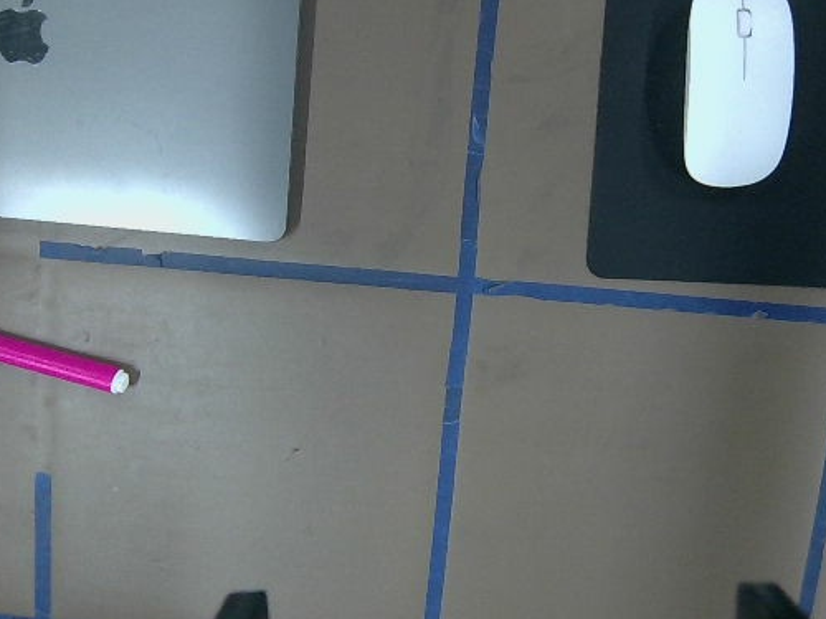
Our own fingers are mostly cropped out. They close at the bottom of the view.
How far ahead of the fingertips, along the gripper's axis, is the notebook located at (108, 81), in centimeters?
Around 29.1 cm forward.
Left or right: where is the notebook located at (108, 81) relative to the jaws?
Pretty sure it's left.
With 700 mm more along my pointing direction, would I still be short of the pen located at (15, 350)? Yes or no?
no
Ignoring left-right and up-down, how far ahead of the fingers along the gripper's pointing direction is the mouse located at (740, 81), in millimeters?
278 mm forward.
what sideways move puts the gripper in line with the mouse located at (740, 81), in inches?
5.9 in to the right or so.
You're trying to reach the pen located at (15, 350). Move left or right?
From what I can see, left.
